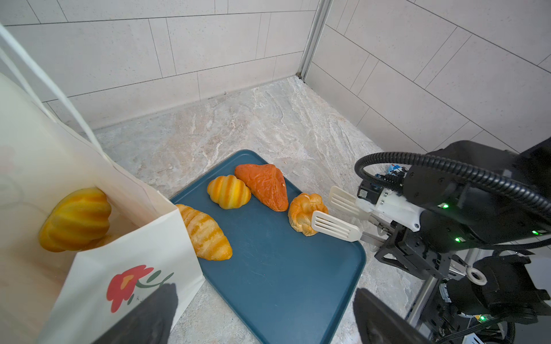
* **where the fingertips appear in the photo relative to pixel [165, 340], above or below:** above
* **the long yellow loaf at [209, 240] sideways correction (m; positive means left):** +0.095
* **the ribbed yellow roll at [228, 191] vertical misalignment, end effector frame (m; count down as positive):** +0.100
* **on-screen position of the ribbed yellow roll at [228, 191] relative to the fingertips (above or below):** above
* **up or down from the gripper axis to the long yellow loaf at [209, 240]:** down
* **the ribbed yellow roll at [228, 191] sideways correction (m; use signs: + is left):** +0.071
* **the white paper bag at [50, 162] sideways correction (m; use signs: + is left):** +0.253
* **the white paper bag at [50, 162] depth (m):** 0.227
